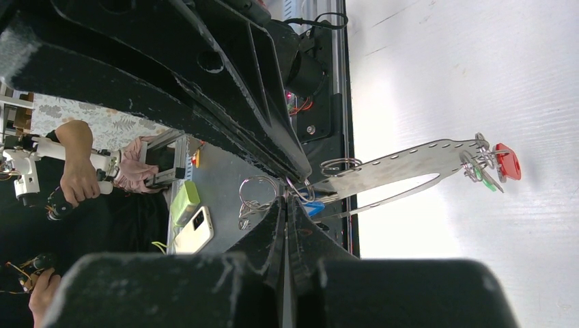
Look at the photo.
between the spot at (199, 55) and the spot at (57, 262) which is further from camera Probably the spot at (57, 262).
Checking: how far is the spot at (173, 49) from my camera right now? Close to 8.9 cm.
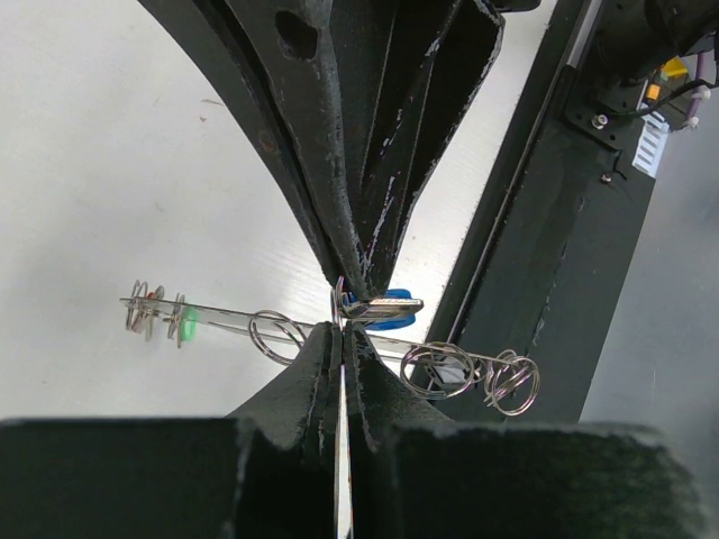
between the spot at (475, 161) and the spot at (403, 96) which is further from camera Probably the spot at (475, 161).
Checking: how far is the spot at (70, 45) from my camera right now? Close to 35.4 cm.
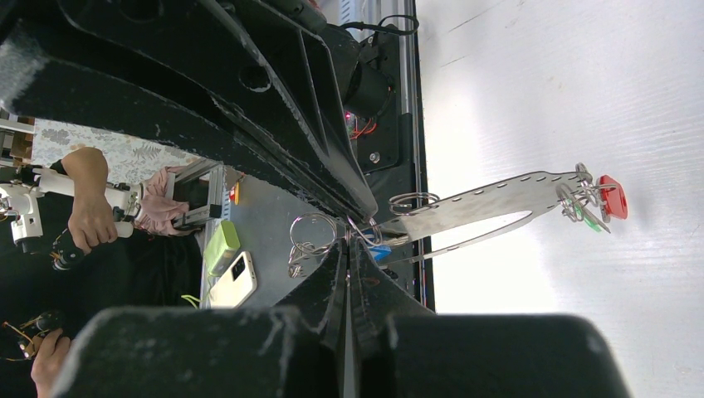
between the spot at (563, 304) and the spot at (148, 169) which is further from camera Probably the spot at (148, 169).
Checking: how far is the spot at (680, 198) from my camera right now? Close to 25.1 cm.
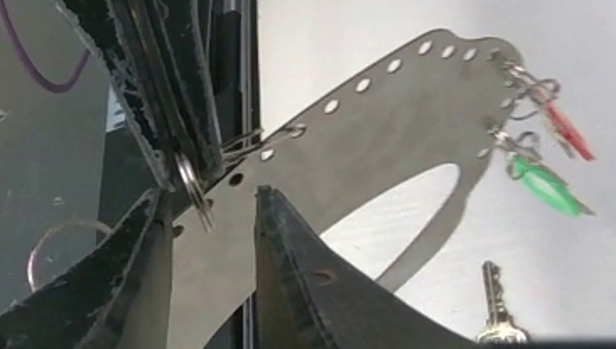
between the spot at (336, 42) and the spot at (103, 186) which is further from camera Probably the spot at (103, 186).
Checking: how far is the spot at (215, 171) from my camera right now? Close to 16.7 cm.
